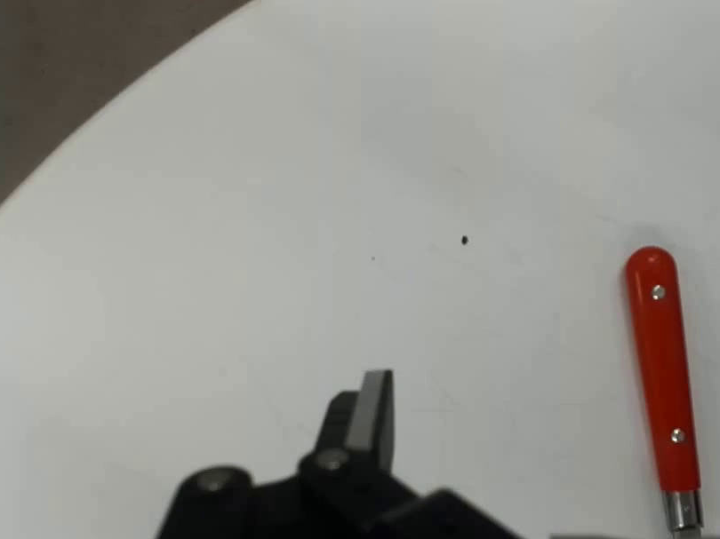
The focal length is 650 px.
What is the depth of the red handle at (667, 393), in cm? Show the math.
True span ≈ 1.6 cm
Edges: (643, 397), (690, 390)
Span in the image = √((690 − 643)² + (397 − 390)²) = 48 px
Depth = focal length × true span ÷ span in the image = 650 × 1.6 ÷ 48 = 21.7 cm
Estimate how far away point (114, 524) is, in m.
0.257
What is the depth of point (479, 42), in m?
0.249
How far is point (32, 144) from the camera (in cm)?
105.2
